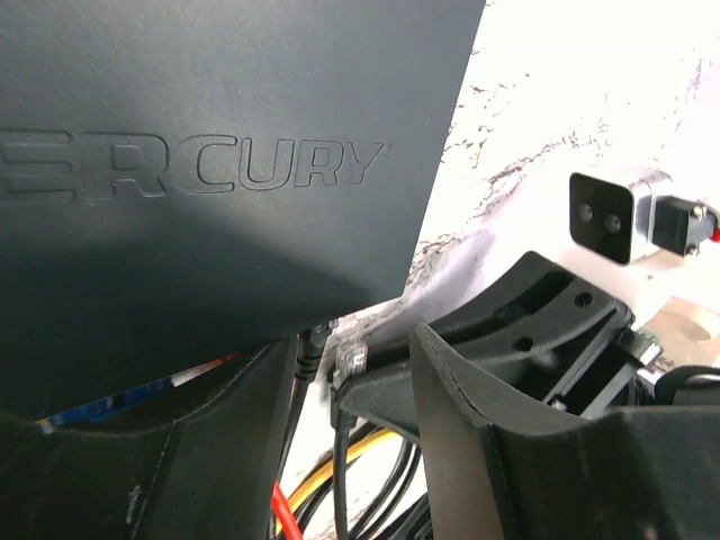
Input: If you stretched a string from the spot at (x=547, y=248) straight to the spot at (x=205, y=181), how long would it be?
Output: Around 30.7 centimetres
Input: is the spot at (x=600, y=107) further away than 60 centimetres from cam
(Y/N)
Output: N
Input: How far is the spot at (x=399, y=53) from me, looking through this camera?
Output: Around 10.6 centimetres
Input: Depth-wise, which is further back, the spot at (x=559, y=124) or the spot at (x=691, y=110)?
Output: The spot at (x=691, y=110)
